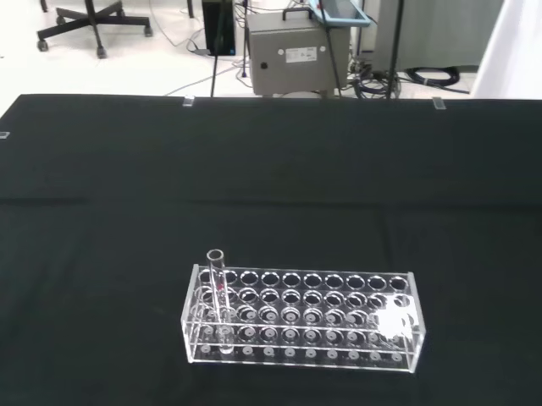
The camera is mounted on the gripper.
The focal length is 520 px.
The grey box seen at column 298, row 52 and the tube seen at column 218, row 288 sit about 1.62 m from each other.
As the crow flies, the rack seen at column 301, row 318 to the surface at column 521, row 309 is 0.28 m.
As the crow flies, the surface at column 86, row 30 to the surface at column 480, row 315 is 2.98 m.
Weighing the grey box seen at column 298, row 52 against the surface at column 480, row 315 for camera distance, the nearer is the surface at column 480, row 315.
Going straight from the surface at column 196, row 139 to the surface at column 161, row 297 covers 0.37 m.
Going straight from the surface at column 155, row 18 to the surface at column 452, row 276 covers 2.96 m.
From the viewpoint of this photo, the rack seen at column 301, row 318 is 0.57 m away.
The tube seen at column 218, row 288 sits 0.53 m from the camera.
